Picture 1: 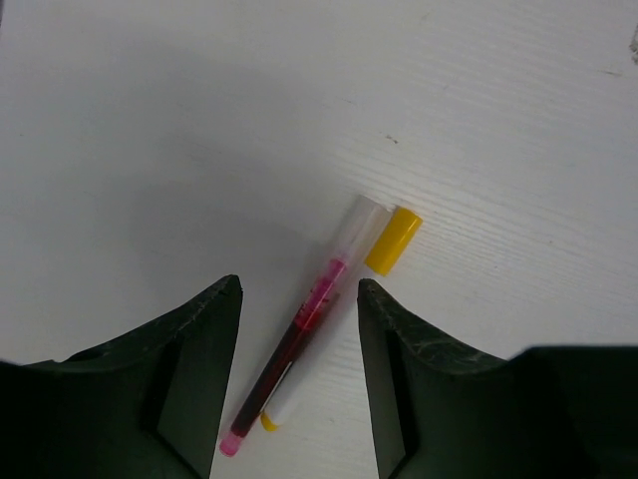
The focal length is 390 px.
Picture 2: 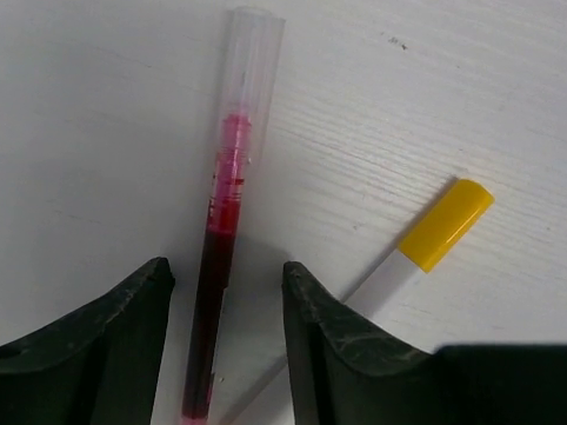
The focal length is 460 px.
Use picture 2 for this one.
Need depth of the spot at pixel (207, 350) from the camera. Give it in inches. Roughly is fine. 6 in
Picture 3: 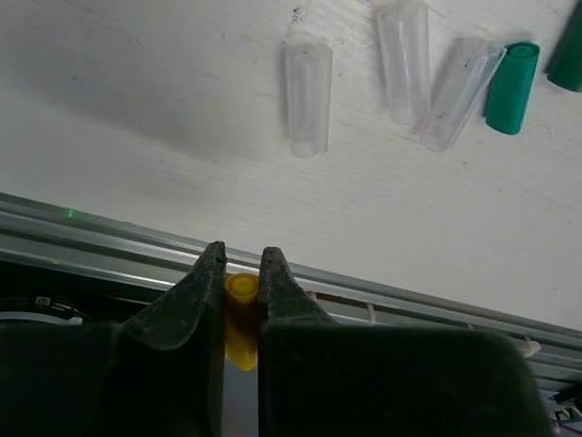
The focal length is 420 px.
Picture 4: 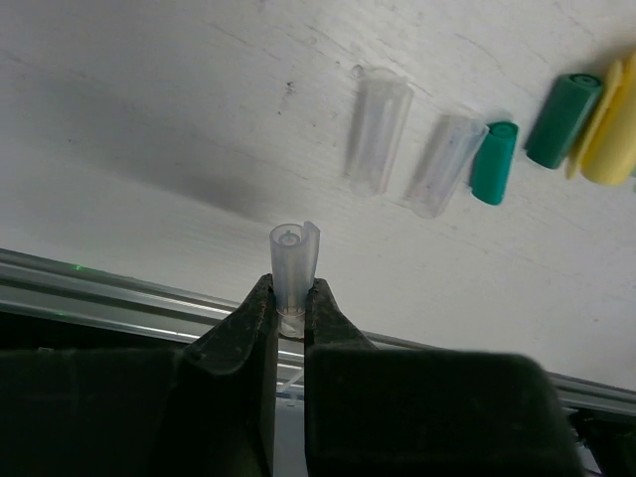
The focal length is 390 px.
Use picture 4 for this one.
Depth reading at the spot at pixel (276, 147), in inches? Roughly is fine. 5 in
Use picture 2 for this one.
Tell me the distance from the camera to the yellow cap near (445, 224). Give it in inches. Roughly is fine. 6 in
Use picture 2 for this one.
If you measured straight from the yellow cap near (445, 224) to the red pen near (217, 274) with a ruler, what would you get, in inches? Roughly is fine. 3 in
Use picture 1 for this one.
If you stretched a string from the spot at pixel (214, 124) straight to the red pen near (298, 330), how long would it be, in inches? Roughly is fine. 4 in
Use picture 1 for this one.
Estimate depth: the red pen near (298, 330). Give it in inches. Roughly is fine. 7 in
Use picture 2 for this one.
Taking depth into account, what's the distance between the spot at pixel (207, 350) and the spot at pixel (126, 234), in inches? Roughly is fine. 2 in
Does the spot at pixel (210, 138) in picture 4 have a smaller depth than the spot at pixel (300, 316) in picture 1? Yes
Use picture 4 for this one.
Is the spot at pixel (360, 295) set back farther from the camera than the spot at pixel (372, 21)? Yes
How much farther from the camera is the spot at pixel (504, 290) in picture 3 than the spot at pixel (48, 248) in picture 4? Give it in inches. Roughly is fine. 4 in
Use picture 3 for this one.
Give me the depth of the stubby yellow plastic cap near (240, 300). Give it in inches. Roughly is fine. 5 in
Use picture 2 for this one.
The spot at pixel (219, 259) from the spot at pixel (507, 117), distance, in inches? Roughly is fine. 4 in
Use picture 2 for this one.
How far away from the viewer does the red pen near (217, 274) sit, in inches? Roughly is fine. 6 in
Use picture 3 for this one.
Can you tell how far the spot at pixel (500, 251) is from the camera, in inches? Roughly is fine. 9 in
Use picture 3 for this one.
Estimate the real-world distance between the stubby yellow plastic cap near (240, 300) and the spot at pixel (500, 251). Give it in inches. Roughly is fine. 7 in
